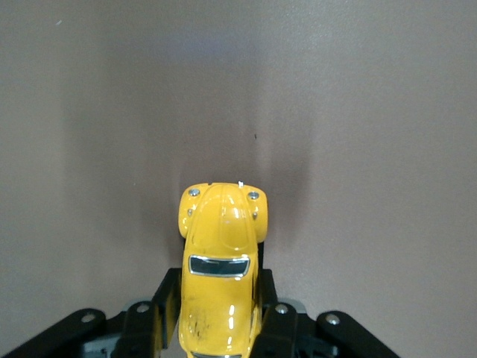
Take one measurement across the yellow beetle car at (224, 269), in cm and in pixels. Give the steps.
True size: about 3.8 cm
Opposite edges: (182, 269), (258, 269)
Apparent size = 258 - 182 = 76 px
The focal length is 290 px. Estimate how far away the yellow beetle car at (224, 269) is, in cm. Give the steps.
Distance from the camera = focal length * true size / apparent size = 290 * 3.8 / 76 = 14.5 cm
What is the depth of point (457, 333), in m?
0.17
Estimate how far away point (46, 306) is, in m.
0.18
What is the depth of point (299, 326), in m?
0.11
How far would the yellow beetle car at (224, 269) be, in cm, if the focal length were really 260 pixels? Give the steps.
Distance from the camera = focal length * true size / apparent size = 260 * 3.8 / 76 = 13.0 cm
